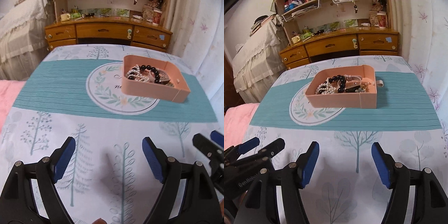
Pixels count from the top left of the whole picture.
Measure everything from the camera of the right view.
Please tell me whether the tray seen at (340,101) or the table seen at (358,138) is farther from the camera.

The tray.

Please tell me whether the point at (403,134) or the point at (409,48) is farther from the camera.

The point at (409,48).

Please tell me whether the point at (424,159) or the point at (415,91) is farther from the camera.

The point at (415,91).

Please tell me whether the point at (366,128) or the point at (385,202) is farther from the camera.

The point at (366,128).

